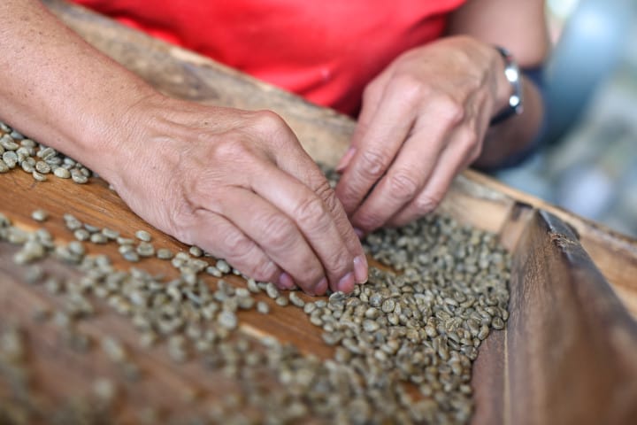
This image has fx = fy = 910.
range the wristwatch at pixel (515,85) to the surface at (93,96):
28.3 centimeters
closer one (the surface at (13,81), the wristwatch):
The surface at (13,81)
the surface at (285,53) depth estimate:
64.0 centimeters
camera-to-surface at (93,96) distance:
47.0 centimeters
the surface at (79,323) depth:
38.2 centimeters
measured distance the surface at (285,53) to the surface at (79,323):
31.2 centimeters
